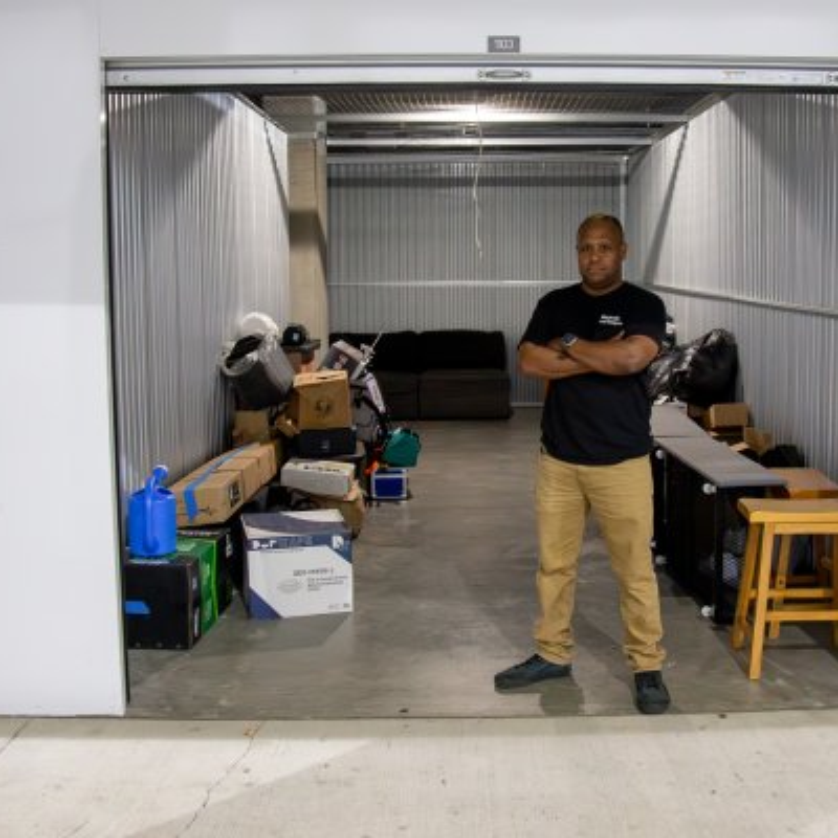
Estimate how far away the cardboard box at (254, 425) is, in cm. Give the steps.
Edges: (231, 427), (272, 427)
Physical size ≈ 24.7 cm
Apparent size = 272 − 231 = 41 px
Focal length ≈ 1270 px
Distance from the camera = focal length × physical size / apparent size = 1270 × 24.7 / 41 = 765.1 cm
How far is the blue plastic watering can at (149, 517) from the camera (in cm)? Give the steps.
Edges: (157, 465), (157, 558)
Physical size ≈ 40.1 cm
Apparent size = 558 − 465 = 93 px
Distance from the camera = focal length × physical size / apparent size = 1270 × 40.1 / 93 = 547.6 cm
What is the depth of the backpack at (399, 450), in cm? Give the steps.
Edges: (401, 426), (401, 468)
Physical size ≈ 30.6 cm
Apparent size = 468 − 426 = 42 px
Distance from the camera = focal length × physical size / apparent size = 1270 × 30.6 / 42 = 925.3 cm
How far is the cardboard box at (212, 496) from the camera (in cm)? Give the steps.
Edges: (175, 505), (243, 493)
Physical size ≈ 32.7 cm
Apparent size = √((243 − 175)² + (505 − 493)²) = 69 px
Distance from the camera = focal length × physical size / apparent size = 1270 × 32.7 / 69 = 601.9 cm
